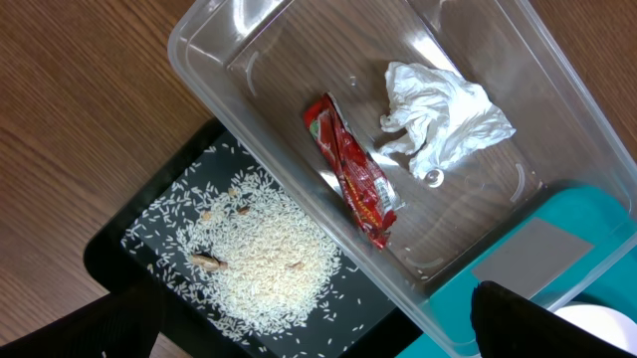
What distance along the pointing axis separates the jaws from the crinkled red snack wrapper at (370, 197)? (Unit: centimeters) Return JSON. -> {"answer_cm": 18.3}
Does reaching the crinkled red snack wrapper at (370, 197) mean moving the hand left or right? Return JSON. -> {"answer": "right"}
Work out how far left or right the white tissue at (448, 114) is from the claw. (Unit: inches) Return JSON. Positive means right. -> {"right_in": 3.9}
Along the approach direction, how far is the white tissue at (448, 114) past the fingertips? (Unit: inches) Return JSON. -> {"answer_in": 6.8}
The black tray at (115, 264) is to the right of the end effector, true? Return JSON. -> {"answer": false}
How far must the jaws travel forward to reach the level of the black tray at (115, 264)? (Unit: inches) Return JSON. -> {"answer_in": 6.3}
